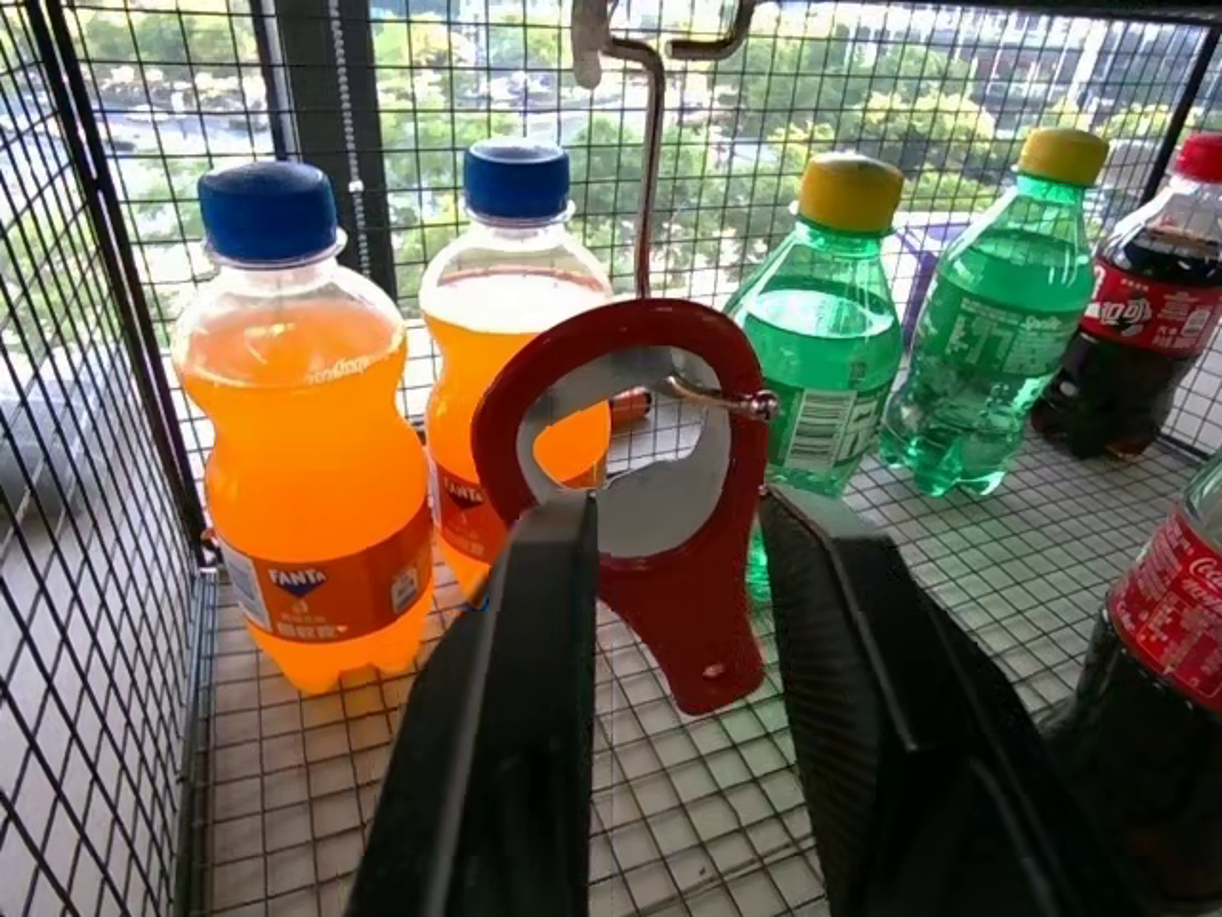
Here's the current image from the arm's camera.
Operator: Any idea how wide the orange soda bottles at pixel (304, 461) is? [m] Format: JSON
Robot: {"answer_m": 0.051}
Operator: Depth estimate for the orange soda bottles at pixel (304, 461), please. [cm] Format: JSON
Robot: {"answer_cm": 19.7}
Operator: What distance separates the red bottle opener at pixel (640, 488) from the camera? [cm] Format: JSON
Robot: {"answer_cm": 12.1}
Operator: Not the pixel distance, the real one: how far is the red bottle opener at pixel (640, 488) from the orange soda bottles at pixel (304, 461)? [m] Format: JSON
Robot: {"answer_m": 0.114}
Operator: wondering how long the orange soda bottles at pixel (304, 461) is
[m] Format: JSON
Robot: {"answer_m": 0.153}
